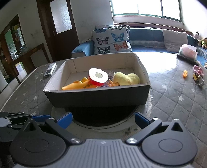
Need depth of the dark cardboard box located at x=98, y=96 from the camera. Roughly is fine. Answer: approximately 218 millimetres
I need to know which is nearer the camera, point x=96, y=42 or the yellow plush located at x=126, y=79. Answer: the yellow plush located at x=126, y=79
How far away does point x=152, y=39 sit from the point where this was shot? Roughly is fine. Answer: approximately 1474 millimetres
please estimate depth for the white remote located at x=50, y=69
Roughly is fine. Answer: approximately 491 millimetres
